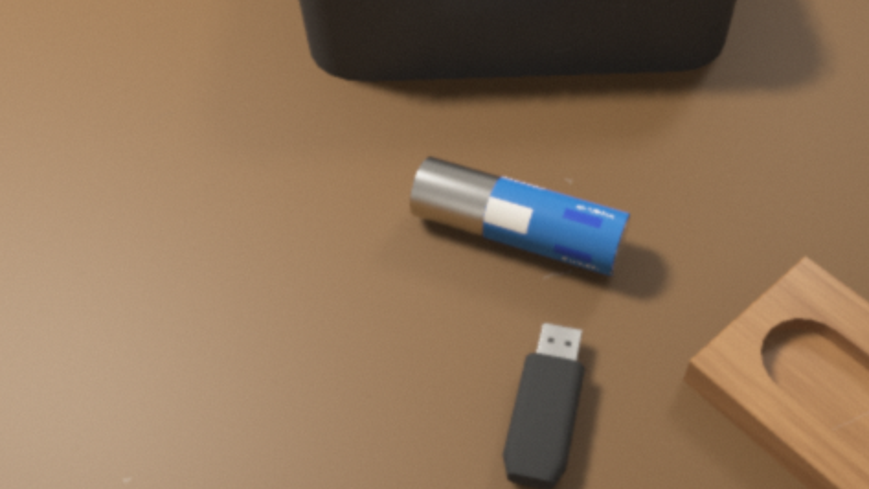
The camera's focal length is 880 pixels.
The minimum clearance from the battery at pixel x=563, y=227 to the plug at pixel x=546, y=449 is 1 in.
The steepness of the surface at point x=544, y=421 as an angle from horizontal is 0°.
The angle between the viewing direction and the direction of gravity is 37°.
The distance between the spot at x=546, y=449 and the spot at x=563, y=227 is 3 in.
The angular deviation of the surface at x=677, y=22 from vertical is 0°.
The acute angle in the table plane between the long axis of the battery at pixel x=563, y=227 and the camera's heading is 62°.
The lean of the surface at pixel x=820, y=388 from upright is 90°.
